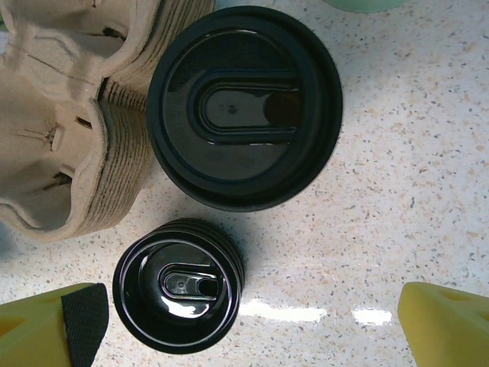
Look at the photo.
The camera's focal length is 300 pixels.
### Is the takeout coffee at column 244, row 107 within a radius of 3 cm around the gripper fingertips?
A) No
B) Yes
A) No

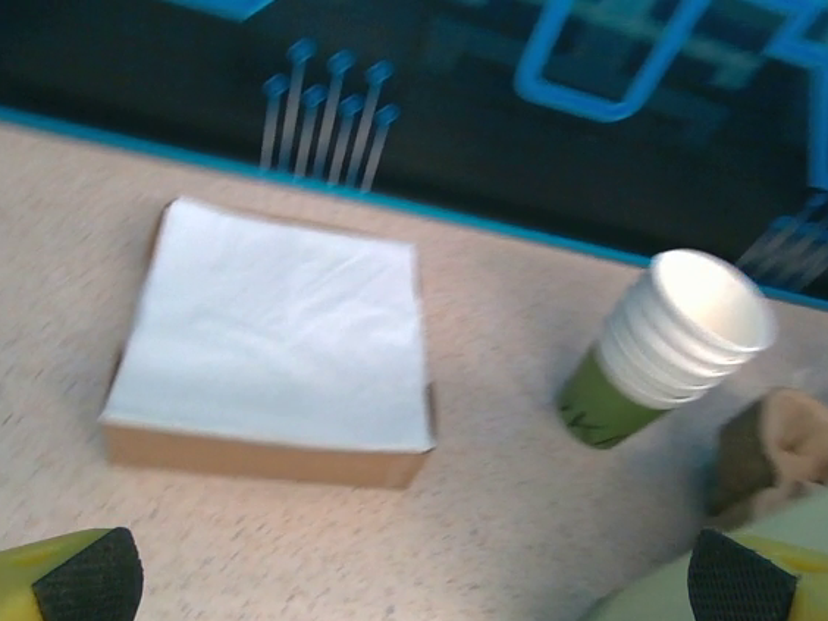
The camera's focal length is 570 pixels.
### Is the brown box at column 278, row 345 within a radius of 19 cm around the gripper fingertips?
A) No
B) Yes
A) No

